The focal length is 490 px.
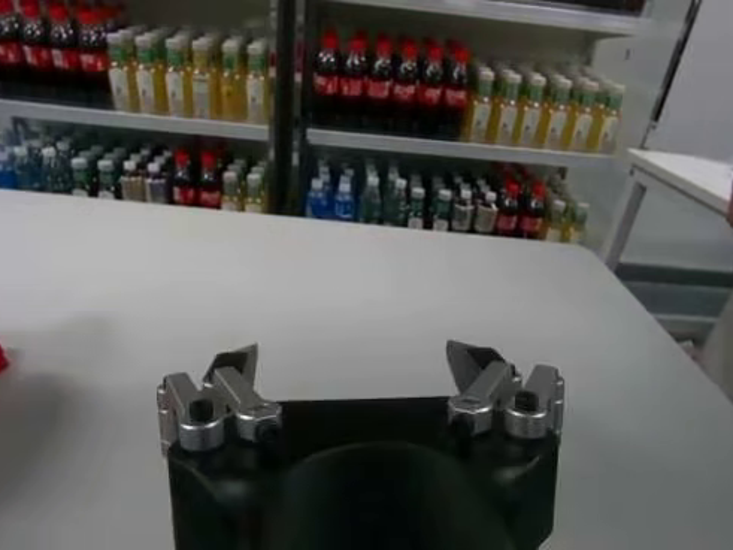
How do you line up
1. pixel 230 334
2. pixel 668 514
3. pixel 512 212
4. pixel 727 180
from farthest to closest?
pixel 512 212 → pixel 727 180 → pixel 230 334 → pixel 668 514

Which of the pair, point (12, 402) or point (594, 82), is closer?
point (12, 402)

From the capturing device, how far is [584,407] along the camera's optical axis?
380 mm

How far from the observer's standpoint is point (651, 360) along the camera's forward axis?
0.441m

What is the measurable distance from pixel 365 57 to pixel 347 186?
350 millimetres

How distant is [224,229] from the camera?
593mm

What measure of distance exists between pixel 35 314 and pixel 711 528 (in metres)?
0.523

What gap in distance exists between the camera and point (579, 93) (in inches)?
51.96

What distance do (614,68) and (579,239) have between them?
0.516m

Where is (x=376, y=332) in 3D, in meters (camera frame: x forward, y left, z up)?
(0.442, -0.009, -0.052)

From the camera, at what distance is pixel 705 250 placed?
2188mm

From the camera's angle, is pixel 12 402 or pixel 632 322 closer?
pixel 12 402

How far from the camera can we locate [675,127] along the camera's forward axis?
1893 millimetres

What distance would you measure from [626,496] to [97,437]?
1.120ft

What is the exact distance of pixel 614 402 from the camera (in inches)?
15.29

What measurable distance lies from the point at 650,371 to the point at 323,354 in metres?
0.287

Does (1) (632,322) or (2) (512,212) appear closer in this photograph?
(1) (632,322)

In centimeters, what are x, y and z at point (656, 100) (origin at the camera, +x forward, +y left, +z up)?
(123.2, -73.4, 44.0)

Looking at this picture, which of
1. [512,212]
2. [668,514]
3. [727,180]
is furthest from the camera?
[512,212]

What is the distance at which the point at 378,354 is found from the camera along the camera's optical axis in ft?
1.357

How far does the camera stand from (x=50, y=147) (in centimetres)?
136.9

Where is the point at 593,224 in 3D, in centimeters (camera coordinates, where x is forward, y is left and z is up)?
(148.8, -69.2, 15.2)

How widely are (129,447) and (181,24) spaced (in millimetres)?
1482
